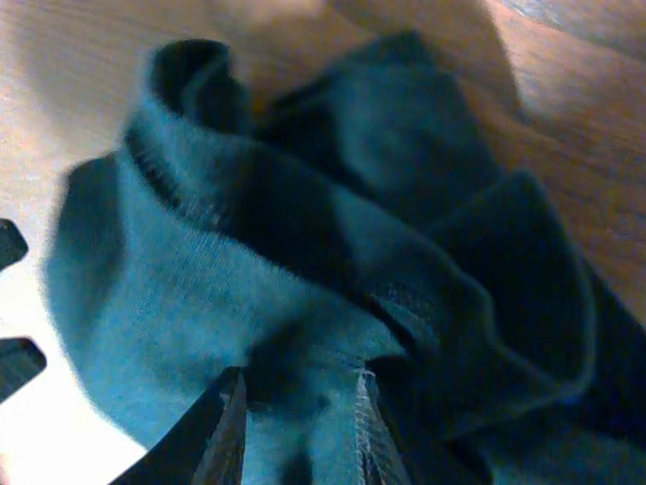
Depth reading at the point at x=425, y=391?
a) 5.1 inches b) 2.4 inches c) 3.5 inches
c
Could you work out the distance between the point at x=310, y=404 and the point at x=386, y=120?
a) 1.4 inches b) 2.8 inches
b
Tell me the distance between the camera and the point at x=303, y=123.
a) 2.2 inches b) 1.0 inches c) 10.4 inches d) 4.8 inches
d
